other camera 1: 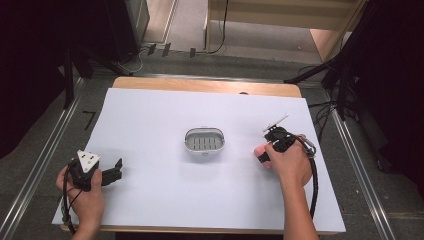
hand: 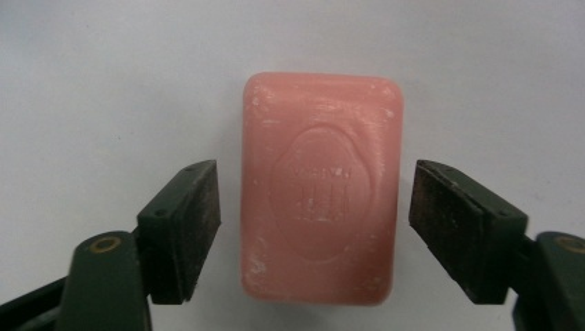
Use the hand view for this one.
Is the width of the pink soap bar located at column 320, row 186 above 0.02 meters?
yes
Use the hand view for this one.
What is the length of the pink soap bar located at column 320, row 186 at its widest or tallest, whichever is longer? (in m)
0.072 meters
